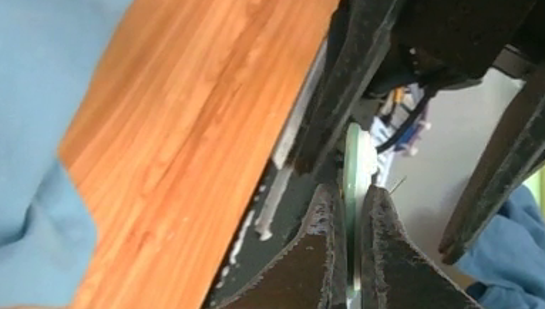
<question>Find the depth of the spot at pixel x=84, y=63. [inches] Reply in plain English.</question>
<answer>The depth of the spot at pixel x=84, y=63 is 14.3 in.</answer>
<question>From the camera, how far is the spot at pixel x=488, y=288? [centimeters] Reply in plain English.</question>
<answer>The range from the camera to the spot at pixel x=488, y=288 is 59.1 cm.</answer>
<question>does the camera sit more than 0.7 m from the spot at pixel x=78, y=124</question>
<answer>no</answer>
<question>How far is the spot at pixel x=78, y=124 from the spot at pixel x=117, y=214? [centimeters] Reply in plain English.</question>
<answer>The vector from the spot at pixel x=78, y=124 to the spot at pixel x=117, y=214 has a length of 5.8 cm.</answer>
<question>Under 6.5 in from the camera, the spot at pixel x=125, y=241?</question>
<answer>no</answer>
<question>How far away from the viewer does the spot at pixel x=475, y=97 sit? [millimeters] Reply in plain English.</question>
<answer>The spot at pixel x=475, y=97 has a depth from the camera of 761 mm.</answer>
